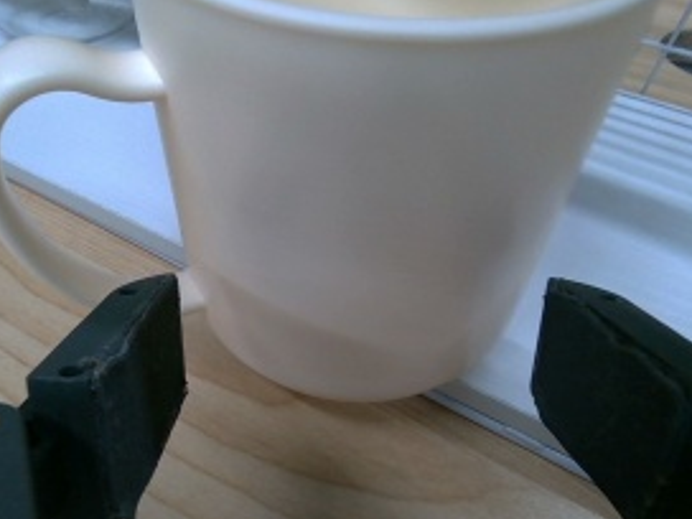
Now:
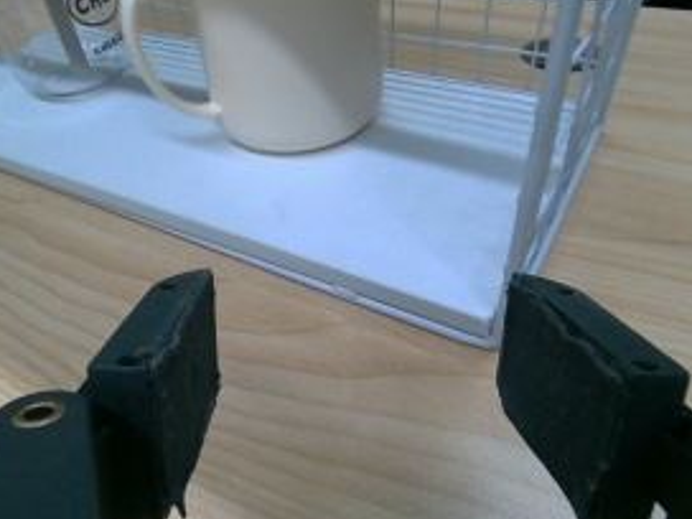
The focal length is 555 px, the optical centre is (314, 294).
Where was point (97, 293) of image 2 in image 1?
hidden
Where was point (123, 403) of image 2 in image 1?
on the gripper
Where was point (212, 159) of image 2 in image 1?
hidden
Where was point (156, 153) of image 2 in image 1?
hidden
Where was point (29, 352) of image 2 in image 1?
hidden
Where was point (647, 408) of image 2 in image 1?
on the gripper
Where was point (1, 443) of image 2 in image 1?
on the gripper
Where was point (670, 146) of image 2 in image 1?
out of view
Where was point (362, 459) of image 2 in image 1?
out of view
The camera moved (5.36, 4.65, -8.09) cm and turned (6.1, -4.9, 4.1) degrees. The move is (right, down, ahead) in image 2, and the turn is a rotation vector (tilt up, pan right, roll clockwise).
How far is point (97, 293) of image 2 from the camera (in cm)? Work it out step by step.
Match in image 1: hidden, so can't triangulate
Estimated depth ~ 23.4 cm
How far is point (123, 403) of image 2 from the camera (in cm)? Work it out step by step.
Match in image 1: it moves with the camera, so can't triangulate
Estimated depth ~ 7.0 cm
